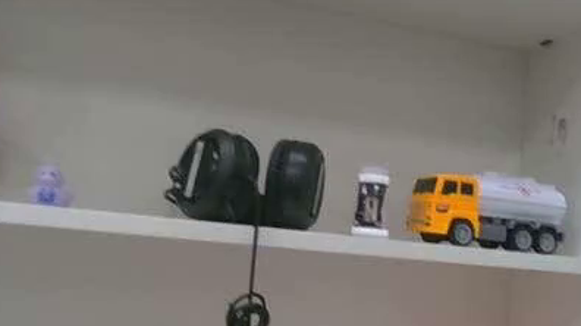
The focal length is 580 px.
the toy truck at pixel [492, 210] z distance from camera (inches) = 27.8
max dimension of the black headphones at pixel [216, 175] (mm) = 168
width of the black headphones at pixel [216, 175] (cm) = 8.4
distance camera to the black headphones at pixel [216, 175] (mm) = 569
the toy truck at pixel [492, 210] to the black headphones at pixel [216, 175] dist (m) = 0.347
